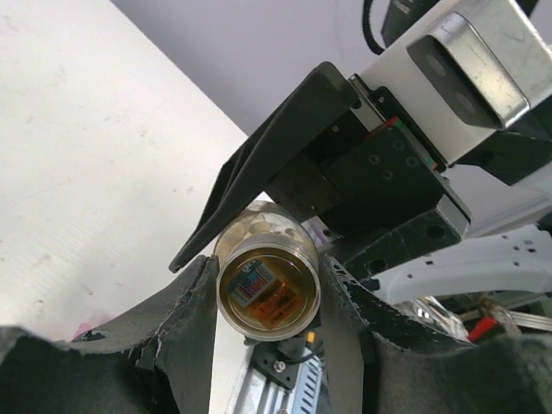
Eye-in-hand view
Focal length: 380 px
### What's the z-distance of pixel (268, 5) from the camera (cm)? Just the number.
58.2

### whats closer to the camera pixel (274, 37) or pixel (431, 59)
pixel (431, 59)

### For pixel (327, 153) and pixel (452, 119), whose distance to the camera is larger?
pixel (327, 153)

### Camera-to-pixel (0, 23) range (cm)? Just the number.
42.7

### distance from camera to pixel (138, 194) (cm)? Just the number.
44.6

### Give an estimate of the distance between pixel (0, 23) and pixel (327, 153). Measure in cm. Just the number.
44.7

### Any idea how far pixel (452, 119) is from pixel (268, 5) (cm)? Just the number.
50.5

### Using depth, how far is pixel (274, 37) from pixel (431, 59) (cm)? Just the number.
52.2

